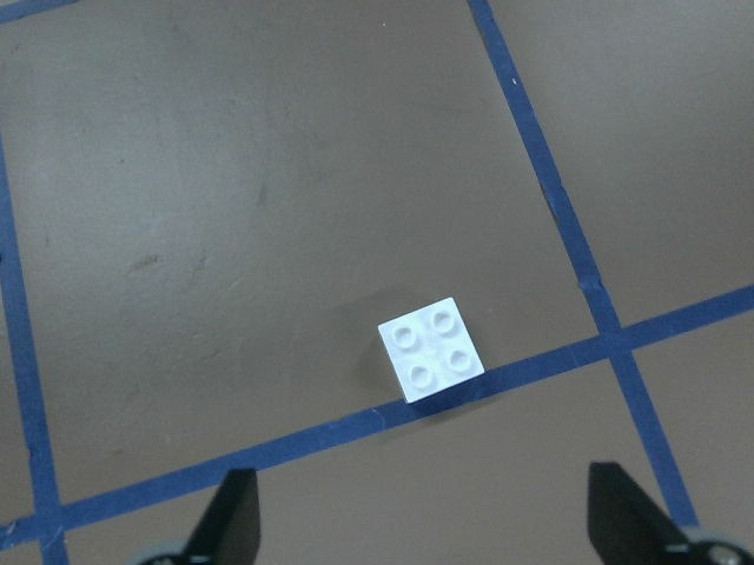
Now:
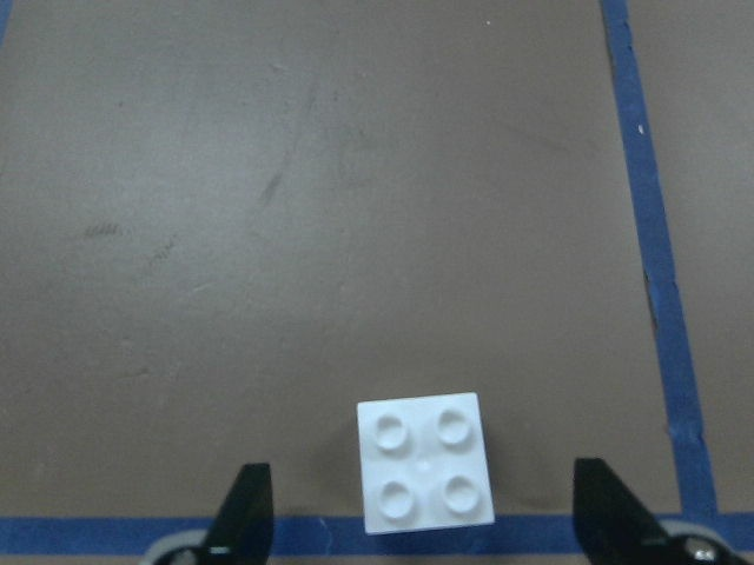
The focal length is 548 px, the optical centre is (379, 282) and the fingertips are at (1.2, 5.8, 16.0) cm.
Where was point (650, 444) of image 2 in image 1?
[570, 297]
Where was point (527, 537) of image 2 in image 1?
[508, 378]
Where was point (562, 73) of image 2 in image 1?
[448, 52]
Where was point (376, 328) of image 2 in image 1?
[371, 274]
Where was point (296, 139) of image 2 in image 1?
[268, 153]
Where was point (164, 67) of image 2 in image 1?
[145, 122]
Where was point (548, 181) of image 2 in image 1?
[460, 137]
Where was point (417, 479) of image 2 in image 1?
[430, 361]
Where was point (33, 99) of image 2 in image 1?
[48, 175]
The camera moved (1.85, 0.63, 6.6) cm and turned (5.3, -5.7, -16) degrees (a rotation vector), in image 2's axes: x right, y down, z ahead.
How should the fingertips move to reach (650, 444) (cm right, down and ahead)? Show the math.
Match in image 1: (570, 297)
Lens distortion: small
Without the rotation = (570, 297) rotated by (-5.3, 5.7, 16) degrees = (616, 412)
Parallax in x = 616 - 650 = -34 px
Pixels from centre = 616 - 379 = 237 px
Depth = (focal length * move right - pixels from centre * move ahead) / parallax = (548 * 1.85 - 237 * 6.6) / (-34) = (1013.8 - 1564.2) / (-34) = -550.4 / (-34) = 16.2 cm
Right of the camera = (x - centre x) * depth / focal length = (650 - 379) * 16.2 / 548 = 8.0 cm
Down from the camera = (y - centre y) * depth / focal length = (444 - 282) * 16.2 / 548 = 4.8 cm
Offset = (right, down, depth) - fingertips = (8.0, 4.8, 16.2) - (1.2, 5.8, 16.0) = (6.8, -1.0, 0.2) cm
Is that point where the fingertips would close? no
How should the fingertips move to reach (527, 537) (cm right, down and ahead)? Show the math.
Match in image 1: (508, 378)
Lens distortion: small
Without the rotation = (508, 378) rotated by (-5.3, 5.7, 16) degrees = (530, 476)
Parallax in y = 476 - 537 = -61 px
Pixels from centre = 476 - 282 = 194 px
Depth = (focal length * move down - pixels from centre * move ahead) / parallax = (548 * 0.63 - 194 * 6.6) / (-61) = (345.24 - 1280.4) / (-61) = -935.16 / (-61) = 15.3 cm
Right of the camera = (x - centre x) * depth / focal length = (527 - 379) * 15.3 / 548 = 4.1 cm
Down from the camera = (y - centre y) * depth / focal length = (537 - 282) * 15.3 / 548 = 7.1 cm
Offset = (right, down, depth) - fingertips = (4.1, 7.1, 15.3) - (1.2, 5.8, 16.0) = (2.9, 1.3, -0.7) cm
Is that point where the fingertips would close? maybe
